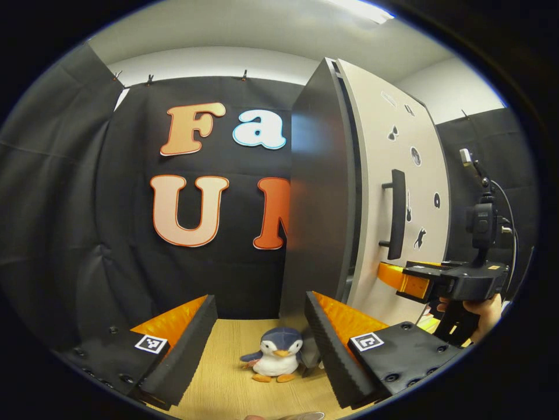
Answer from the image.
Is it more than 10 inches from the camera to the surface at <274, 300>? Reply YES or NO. YES
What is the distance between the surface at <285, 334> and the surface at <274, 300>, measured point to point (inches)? 14.8 inches
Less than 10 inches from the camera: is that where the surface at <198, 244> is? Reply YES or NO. NO
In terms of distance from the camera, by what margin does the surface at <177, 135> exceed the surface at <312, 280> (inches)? 10.3 inches
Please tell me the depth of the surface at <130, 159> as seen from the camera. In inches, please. 22.7 inches
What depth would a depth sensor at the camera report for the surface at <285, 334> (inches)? 12.8 inches
